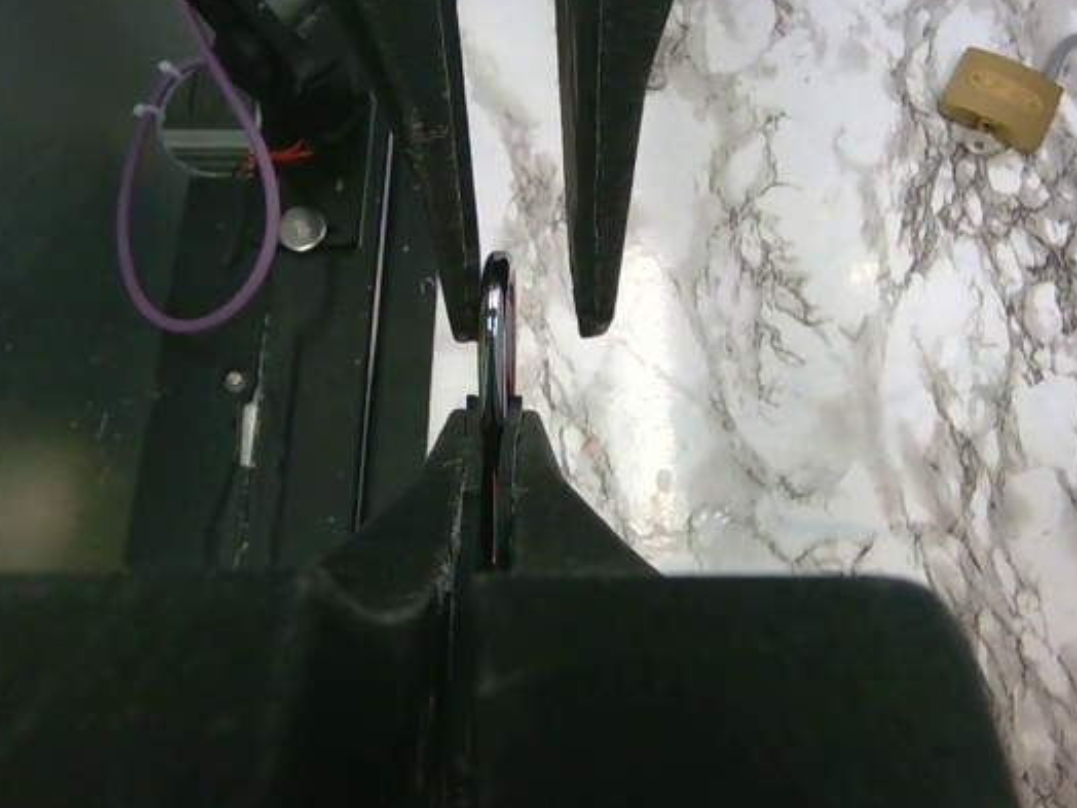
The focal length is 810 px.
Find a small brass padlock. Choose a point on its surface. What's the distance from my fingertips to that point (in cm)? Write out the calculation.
Where the fingertips would meet: pixel (500, 430), depth: about 14.9 cm
Small brass padlock: pixel (995, 93), depth: about 51.2 cm
Forward = object depth - fingertip depth = 51.2 - 14.9 = 36.3 cm
Right of the fingertips: about 30.2 cm
Down from the fingertips: about -16.7 cm
Total distance = sqrt(forward^2 + right^2 + down^2) = sqrt(36.3^2 + 30.2^2 + (-16.7)^2) = 50.1 cm
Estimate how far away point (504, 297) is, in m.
0.13
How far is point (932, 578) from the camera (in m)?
0.43
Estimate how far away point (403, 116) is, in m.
0.11
